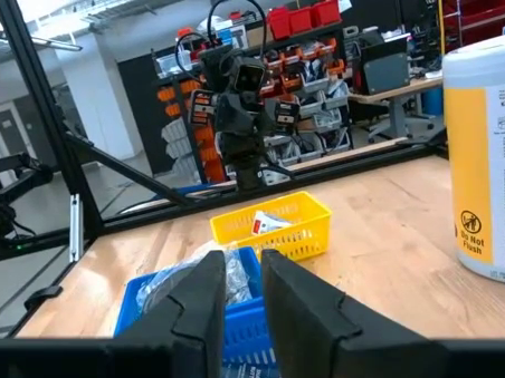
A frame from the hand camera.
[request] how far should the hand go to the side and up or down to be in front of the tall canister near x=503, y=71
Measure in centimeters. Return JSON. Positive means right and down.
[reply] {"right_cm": 21.6, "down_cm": -5.4}
